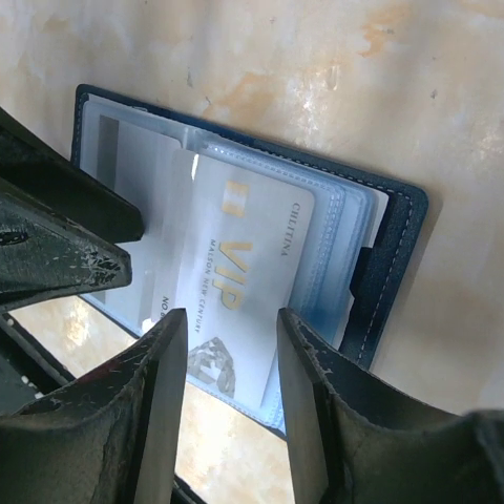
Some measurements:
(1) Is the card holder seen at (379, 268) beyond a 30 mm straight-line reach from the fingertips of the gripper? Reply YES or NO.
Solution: YES
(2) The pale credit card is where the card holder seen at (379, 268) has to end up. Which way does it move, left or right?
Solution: left
